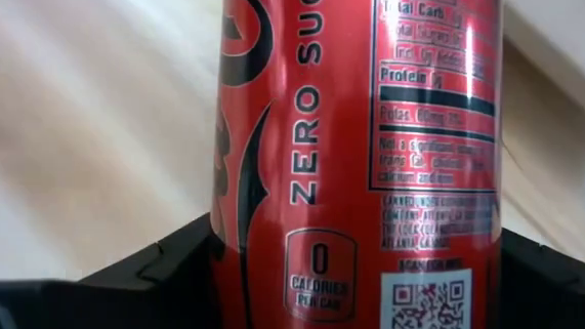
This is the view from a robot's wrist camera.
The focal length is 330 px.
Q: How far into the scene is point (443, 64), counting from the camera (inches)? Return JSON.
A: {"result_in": 2.4}
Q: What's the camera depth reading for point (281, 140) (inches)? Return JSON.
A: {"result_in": 2.5}
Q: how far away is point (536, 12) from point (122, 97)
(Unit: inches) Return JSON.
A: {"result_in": 7.3}
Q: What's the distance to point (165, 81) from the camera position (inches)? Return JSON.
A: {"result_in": 6.0}
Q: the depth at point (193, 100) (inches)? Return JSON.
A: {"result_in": 5.9}
